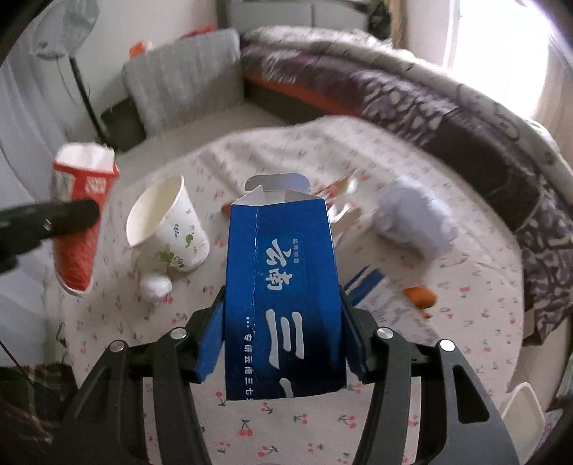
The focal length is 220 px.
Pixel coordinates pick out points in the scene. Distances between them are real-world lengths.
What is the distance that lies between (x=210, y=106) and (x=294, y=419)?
137.4cm

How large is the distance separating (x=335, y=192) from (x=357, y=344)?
16.6 centimetres

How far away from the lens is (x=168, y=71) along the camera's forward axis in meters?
0.79

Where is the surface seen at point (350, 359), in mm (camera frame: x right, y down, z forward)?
(28, 50, 77)

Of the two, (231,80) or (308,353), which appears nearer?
(308,353)

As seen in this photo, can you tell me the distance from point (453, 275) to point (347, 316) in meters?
0.21

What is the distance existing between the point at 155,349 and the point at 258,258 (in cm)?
6.6

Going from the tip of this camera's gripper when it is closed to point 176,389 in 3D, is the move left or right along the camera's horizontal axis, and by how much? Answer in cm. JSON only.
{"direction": "left", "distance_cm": 3.2}

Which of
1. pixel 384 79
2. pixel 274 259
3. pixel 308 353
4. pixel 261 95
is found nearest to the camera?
pixel 308 353

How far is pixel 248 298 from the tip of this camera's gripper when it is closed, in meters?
0.03

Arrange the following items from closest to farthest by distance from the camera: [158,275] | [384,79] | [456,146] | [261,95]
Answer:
[158,275]
[456,146]
[384,79]
[261,95]

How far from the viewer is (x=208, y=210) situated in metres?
0.28

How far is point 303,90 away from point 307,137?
1.492ft

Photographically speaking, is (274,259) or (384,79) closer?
(274,259)

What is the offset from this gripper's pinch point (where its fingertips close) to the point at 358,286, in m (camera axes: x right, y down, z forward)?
(0.066, 0.006, 0.053)

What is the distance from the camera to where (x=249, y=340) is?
0.09 m

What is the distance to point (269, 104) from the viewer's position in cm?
99.8

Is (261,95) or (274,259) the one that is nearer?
(274,259)

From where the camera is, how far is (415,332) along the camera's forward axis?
14.7cm

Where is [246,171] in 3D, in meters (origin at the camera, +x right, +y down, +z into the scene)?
(-0.052, -0.098, 0.316)

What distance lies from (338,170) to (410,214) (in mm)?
152

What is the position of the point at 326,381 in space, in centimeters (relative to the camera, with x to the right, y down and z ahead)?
(1.9, 6.3, 8.0)

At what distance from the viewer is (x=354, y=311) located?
9.2cm

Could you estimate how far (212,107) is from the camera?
3.564 feet

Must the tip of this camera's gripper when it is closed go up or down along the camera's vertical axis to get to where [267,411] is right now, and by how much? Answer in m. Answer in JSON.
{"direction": "down", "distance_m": 0.111}

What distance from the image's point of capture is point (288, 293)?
0.10 m

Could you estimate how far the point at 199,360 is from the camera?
0.07 m
